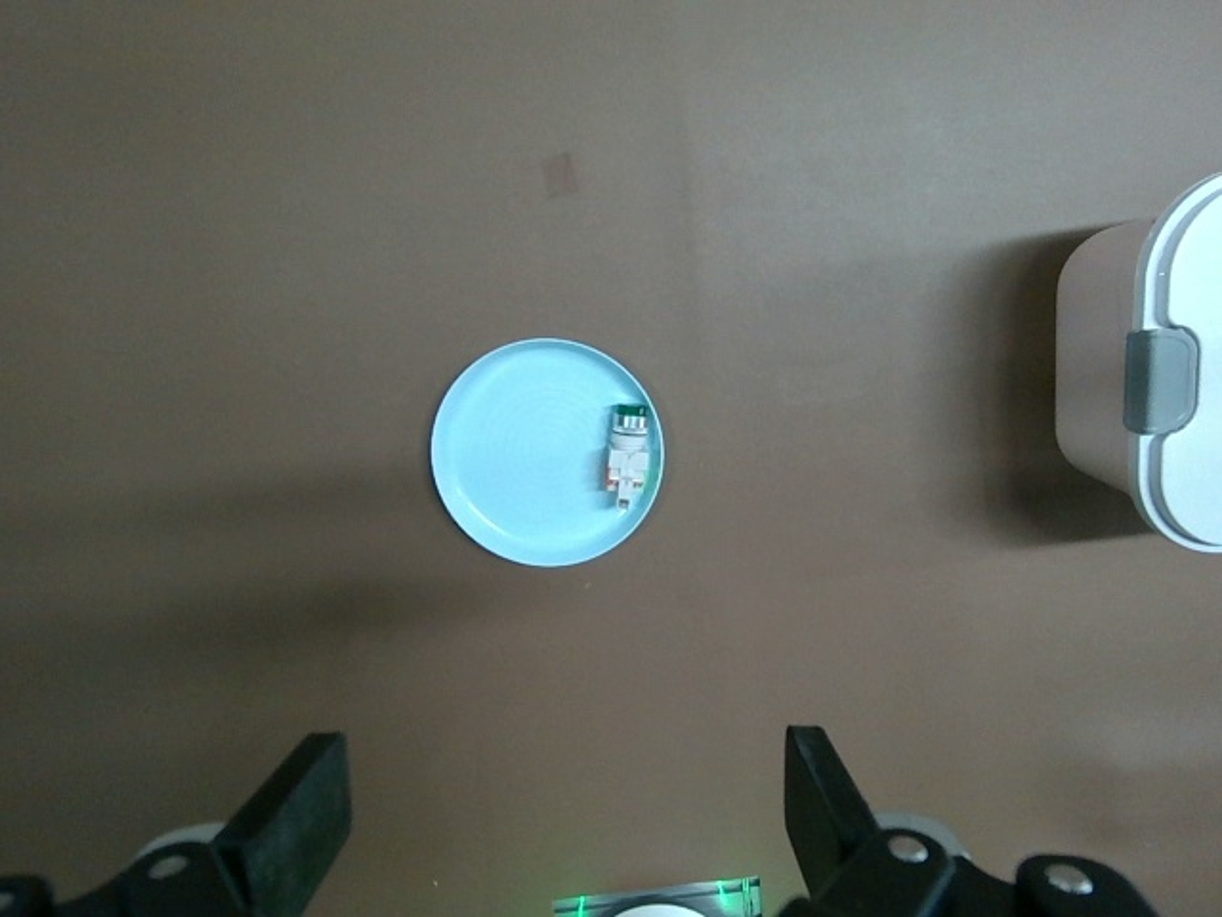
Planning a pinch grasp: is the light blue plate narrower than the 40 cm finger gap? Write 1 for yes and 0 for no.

1

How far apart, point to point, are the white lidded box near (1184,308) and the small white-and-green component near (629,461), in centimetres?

Approximately 36.9 cm.

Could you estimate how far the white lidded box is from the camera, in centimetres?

Estimated at 44.4 cm.

